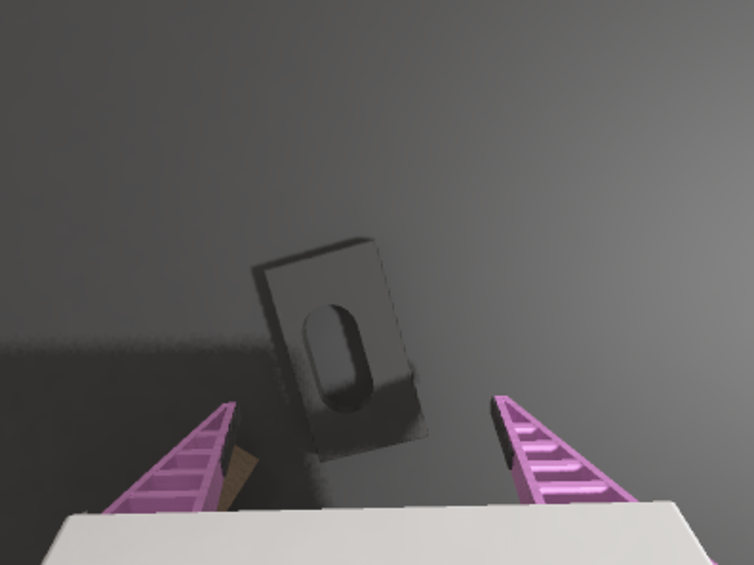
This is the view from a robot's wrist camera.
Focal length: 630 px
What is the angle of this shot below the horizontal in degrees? 85
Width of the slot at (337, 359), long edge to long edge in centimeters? 1.7
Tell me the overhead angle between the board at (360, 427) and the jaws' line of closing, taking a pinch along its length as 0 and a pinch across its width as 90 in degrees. 76
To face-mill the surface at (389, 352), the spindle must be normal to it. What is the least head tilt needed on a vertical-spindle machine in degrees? 0
